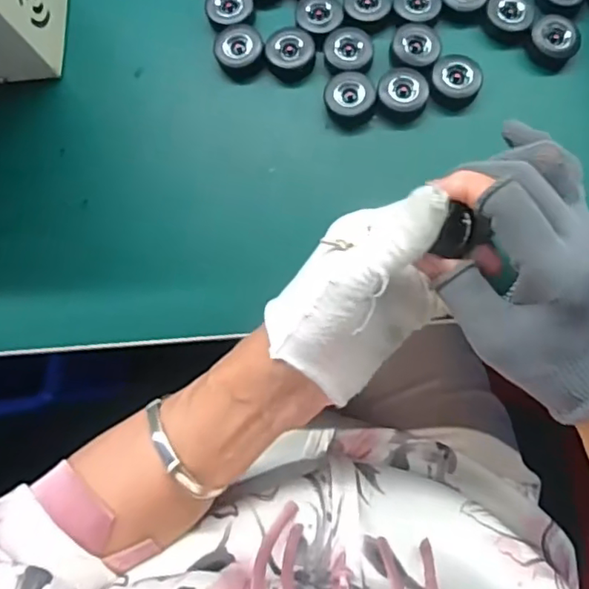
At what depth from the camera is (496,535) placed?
0.38 meters

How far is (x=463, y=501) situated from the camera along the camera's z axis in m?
0.40

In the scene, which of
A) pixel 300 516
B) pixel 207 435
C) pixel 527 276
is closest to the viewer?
pixel 527 276

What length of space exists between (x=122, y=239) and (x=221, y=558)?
0.21m

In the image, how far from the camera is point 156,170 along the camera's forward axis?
0.41 metres

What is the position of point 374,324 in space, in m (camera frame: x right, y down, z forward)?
(0.046, 0.013, 0.326)

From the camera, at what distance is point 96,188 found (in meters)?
0.40

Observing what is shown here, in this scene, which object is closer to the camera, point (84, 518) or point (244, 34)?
point (84, 518)

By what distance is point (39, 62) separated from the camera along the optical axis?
15.35 inches

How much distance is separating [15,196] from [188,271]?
0.14 meters

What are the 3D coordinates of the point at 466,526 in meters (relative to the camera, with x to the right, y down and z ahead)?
(0.109, 0.137, 0.386)

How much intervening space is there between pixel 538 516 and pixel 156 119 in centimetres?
42.2

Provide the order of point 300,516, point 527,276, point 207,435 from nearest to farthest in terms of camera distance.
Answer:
point 527,276 → point 207,435 → point 300,516

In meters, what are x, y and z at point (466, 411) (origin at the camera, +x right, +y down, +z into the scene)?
(0.146, 0.091, 0.492)

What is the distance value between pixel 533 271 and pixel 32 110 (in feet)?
1.20

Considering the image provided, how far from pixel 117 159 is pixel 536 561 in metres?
0.38

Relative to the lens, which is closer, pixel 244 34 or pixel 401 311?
pixel 401 311

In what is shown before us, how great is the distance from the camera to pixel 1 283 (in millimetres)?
398

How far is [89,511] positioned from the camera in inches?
13.76

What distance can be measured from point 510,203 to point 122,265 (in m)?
0.27

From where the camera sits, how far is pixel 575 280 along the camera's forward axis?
261 millimetres

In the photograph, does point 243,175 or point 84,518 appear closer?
point 84,518

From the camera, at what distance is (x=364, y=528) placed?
1.245 ft
